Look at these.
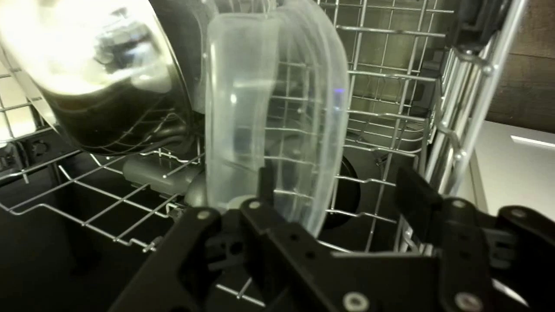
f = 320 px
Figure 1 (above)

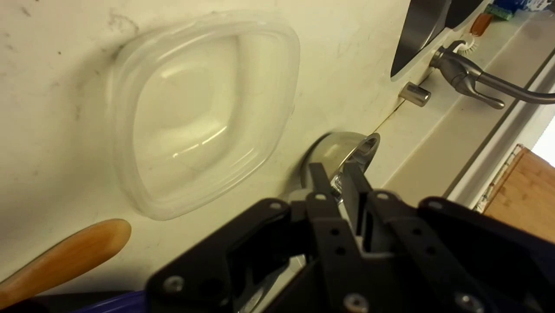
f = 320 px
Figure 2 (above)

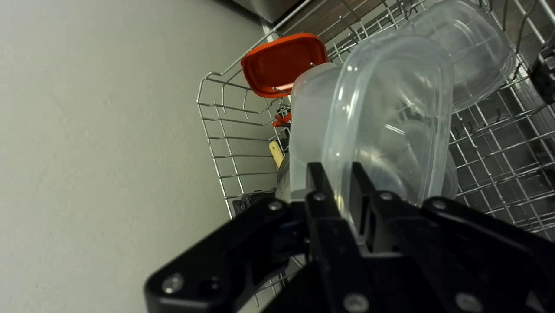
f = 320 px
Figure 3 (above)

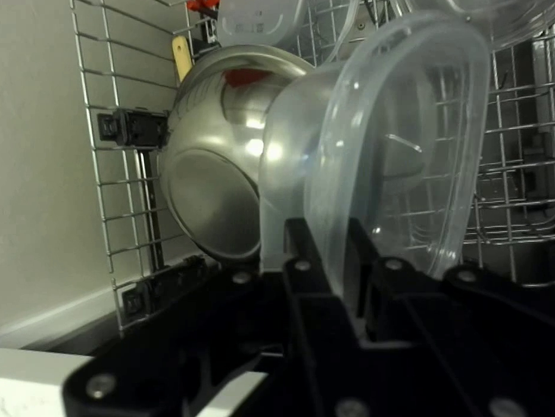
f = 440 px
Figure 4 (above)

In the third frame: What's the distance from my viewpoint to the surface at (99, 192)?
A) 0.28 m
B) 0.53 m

B

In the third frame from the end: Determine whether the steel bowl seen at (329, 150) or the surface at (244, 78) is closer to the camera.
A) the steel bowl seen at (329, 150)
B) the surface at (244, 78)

B

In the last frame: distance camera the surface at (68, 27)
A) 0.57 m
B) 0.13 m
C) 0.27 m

A

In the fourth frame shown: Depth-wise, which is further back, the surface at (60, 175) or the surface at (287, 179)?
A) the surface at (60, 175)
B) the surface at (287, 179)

A

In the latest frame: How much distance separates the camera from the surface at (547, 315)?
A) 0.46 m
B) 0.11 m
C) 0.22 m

B

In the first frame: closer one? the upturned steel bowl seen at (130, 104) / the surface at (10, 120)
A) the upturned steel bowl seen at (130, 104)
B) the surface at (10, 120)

A

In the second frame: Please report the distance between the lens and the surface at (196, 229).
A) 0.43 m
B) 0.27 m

A

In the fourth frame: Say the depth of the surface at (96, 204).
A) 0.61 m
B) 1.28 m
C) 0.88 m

A

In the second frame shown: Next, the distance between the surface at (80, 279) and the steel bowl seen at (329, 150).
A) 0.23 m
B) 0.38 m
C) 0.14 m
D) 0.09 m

B

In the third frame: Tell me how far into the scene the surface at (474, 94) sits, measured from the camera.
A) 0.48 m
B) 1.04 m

A

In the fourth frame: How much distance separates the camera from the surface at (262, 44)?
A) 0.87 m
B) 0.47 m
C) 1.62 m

B

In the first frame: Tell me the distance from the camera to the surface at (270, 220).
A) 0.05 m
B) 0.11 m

B

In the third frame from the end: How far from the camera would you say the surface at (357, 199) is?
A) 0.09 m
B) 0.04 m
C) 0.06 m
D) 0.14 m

D

